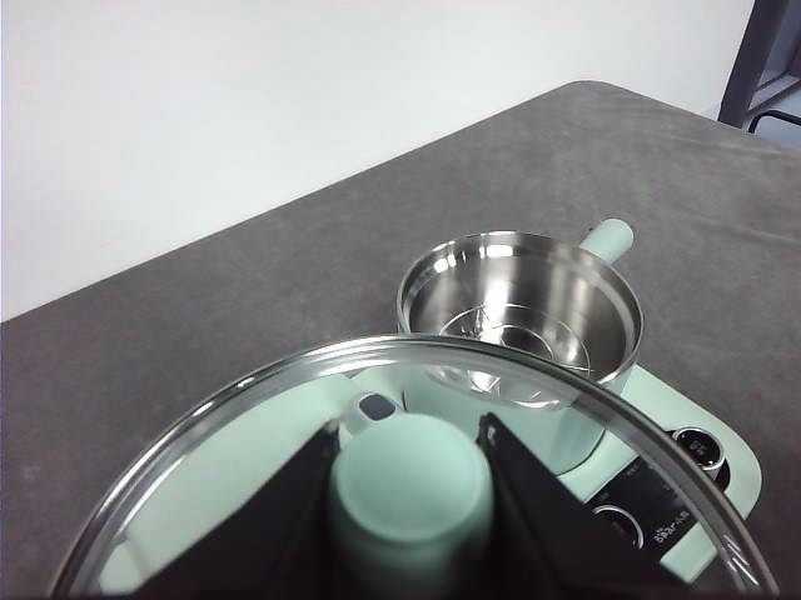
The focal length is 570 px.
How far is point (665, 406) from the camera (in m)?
0.408
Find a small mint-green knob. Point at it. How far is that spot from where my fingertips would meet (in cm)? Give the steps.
Where the fingertips would meet: at (414, 437), depth: about 12.3 cm
Small mint-green knob: at (409, 501), depth: about 9.4 cm
Ahead = object depth - fingertip depth = 9.4 - 12.3 = -2.9 cm
Right of the fingertips: about -0.1 cm
Down from the fingertips: about 0.4 cm
Straight-line distance = sqrt(ahead^2 + right^2 + down^2) = sqrt((-2.9)^2 + (-0.1)^2 + 0.4^2) = 2.9 cm
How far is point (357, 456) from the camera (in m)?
0.100
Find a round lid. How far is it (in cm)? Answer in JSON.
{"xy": [413, 475], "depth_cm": 9.8}
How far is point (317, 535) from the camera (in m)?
0.096
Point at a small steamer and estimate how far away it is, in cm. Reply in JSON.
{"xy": [520, 306], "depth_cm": 43.4}
